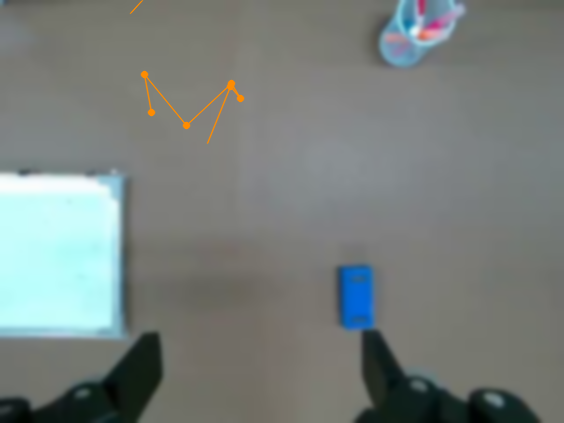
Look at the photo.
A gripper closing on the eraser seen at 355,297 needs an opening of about 62 millimeters.
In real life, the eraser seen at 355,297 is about 115 millimeters long.
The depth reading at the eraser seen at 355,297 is 599 millimeters.
